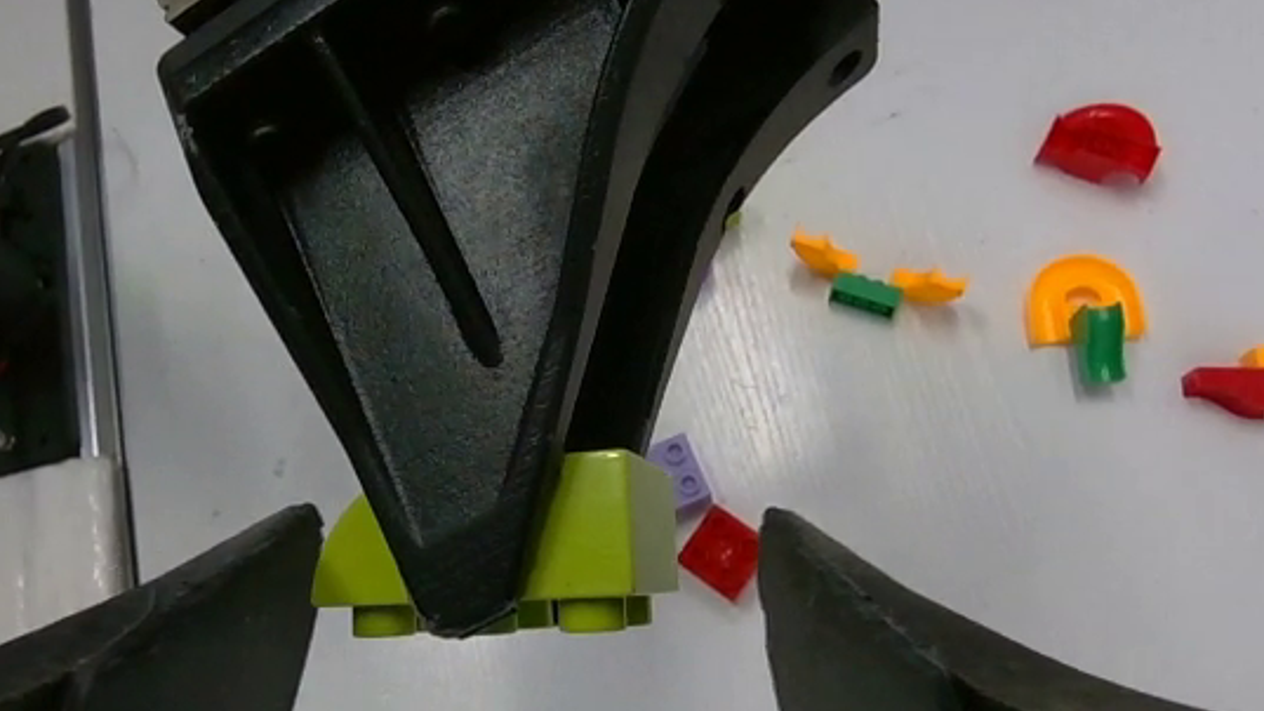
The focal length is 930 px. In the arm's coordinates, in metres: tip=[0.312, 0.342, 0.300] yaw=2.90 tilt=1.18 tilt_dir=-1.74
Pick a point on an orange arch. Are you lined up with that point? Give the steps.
Orange arch: pixel (1081, 278)
Where the gripper would land, going straight down: (536, 529)
Gap right in the image ≈ 0.192 m
Gap up in the image ≈ 0.157 m
Image right, in the arm's axes = (cos(yaw), sin(yaw)) = (cos(2.90), sin(2.90)) = (-0.971, 0.239)
Image up, in the arm's axes = (-sin(yaw), cos(yaw)) = (-0.239, -0.971)
Move = gap right × image right + gap up × image up = 0.192 × (-0.971, 0.239) + 0.157 × (-0.239, -0.971) = (-0.224, -0.107) m
New position = tip + move = (0.312, 0.342) + (-0.224, -0.107) = (0.088, 0.235) m
Length of the move = √((-0.224)² + (-0.107)²) = 0.248 m
Lined up (within 0.02 m)? 0.248 ≥ 0.02, so no
